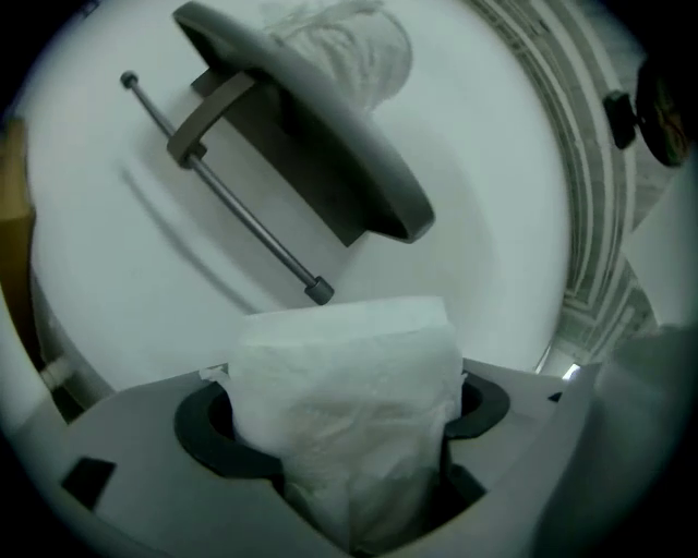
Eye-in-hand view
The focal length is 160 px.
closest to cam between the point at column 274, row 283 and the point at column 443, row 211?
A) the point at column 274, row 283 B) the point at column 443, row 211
A
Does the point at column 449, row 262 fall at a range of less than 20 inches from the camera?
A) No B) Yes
B
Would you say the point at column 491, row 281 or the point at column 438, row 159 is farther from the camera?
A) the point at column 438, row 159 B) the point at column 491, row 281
B
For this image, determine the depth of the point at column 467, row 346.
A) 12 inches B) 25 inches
A
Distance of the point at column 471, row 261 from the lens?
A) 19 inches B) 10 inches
B
